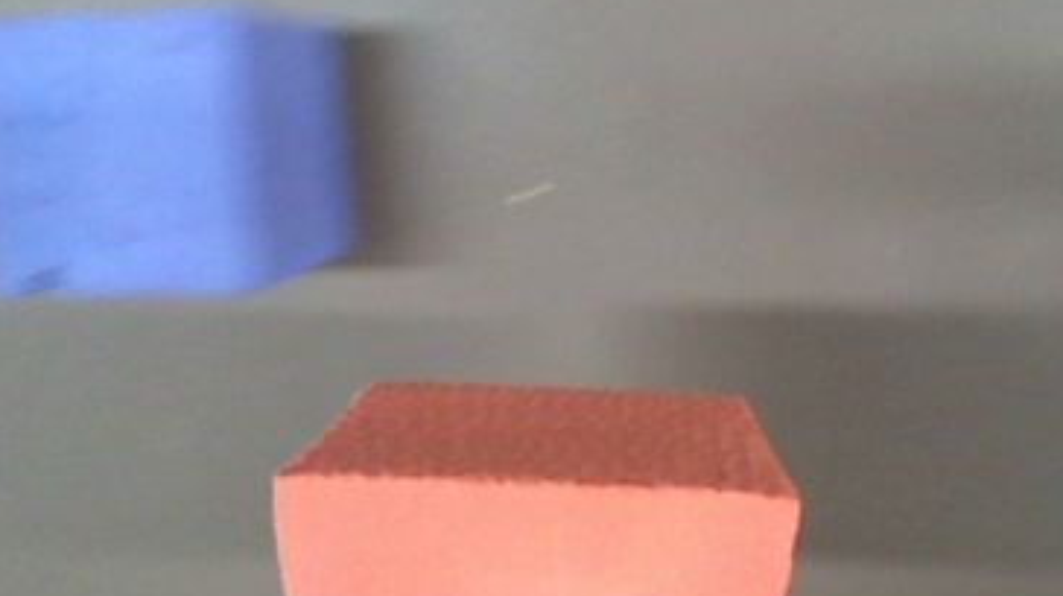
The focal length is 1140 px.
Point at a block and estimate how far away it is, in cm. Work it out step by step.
Location: (153, 153)
Opposite edges: (144, 11), (162, 293)
Size in pixels = sqrt((162 - 144)^2 + (293 - 11)^2) = 283 px
Real size: about 5.7 cm
Distance from the camera = focal length * real size / size in pixels = 1140 * 5.7 / 283 = 23.0 cm
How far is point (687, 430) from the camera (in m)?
0.159
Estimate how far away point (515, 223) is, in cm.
28.3
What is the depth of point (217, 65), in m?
0.223
